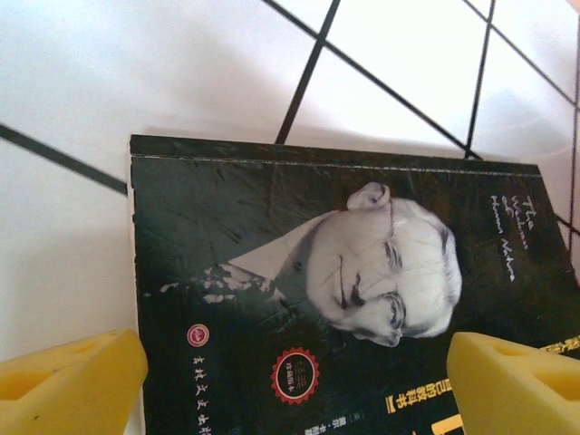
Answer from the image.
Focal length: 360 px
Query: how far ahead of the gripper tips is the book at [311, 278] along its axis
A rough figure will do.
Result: Looks like 0.03 meters.
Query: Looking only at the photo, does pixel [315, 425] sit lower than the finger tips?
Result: Yes.
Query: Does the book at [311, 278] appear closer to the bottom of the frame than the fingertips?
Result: No.
